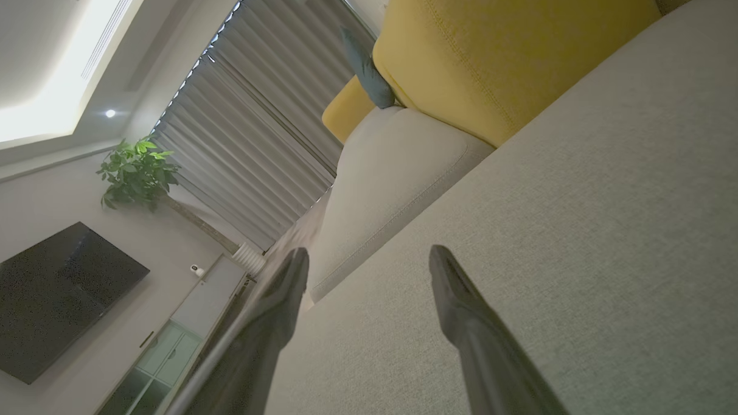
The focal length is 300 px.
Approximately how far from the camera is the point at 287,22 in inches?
133.03

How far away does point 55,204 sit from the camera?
8.351 ft

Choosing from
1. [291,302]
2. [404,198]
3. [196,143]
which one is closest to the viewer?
[291,302]

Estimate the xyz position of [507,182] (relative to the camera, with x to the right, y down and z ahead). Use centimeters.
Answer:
(15.5, -2.8, 34.1)

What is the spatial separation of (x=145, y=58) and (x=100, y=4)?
2.662 feet

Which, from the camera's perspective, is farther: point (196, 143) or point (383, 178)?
point (196, 143)

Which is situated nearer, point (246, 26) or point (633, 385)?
point (633, 385)

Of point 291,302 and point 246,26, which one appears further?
point 246,26

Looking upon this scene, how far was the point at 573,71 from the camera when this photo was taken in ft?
1.639

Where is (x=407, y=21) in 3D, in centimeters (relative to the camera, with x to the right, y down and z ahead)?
(7.0, -34.1, 57.6)

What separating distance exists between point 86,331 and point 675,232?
10.094 feet

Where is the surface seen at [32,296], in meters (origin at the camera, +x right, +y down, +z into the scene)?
(-2.318, 0.604, 1.879)

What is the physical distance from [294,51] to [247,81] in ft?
2.160

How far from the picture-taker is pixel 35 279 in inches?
77.47

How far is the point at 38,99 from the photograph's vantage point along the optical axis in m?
2.465

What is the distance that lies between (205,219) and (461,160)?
12.860ft

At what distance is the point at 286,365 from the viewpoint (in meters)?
0.423

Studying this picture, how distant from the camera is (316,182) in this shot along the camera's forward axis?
3.977 m

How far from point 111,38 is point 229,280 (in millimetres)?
2436

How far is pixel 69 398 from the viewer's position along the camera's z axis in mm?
1707

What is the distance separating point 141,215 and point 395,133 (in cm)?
327.3

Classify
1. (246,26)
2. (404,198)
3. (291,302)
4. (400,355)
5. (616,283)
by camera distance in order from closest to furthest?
1. (291,302)
2. (616,283)
3. (400,355)
4. (404,198)
5. (246,26)

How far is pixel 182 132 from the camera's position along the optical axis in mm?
3772
